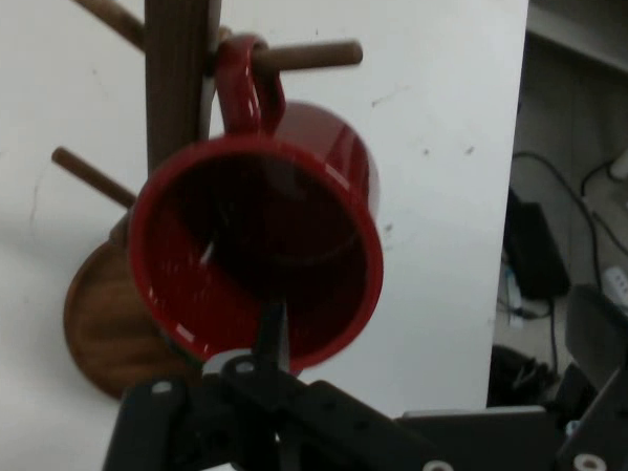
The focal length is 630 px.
Find the distance between pixel (123,171) and pixel (427,127). Report lengths in centimeters. Digits only.
Answer: 29.0
Find which of pixel (477,163) and pixel (440,392) lies farther from the camera.
Answer: pixel (477,163)
Tell me the distance from the camera to pixel (427,127). Report lengths in centimeters. Digits only.
Answer: 62.1
depth from camera for pixel (398,452)
Report lengths in centimeters. Digits only.
Answer: 9.9
What is the distance between the camera and pixel (123,171) in centimeters? Digits only.
Answer: 51.4
Could you tell me how far apart pixel (440,392) and pixel (477,163) really are in centimeters? Digits only.
Answer: 23.8
